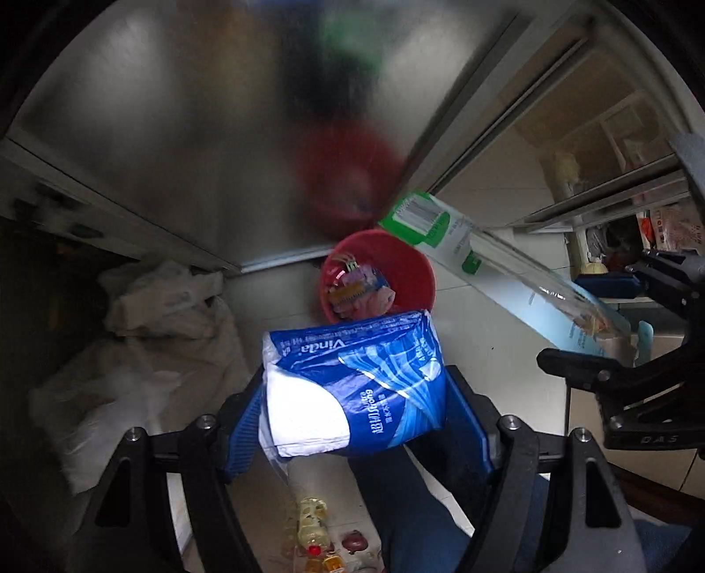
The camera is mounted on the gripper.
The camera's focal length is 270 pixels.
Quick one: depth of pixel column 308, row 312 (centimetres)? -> 73.2
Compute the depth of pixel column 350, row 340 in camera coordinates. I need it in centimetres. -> 9.8
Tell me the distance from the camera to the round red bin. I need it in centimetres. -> 52.5
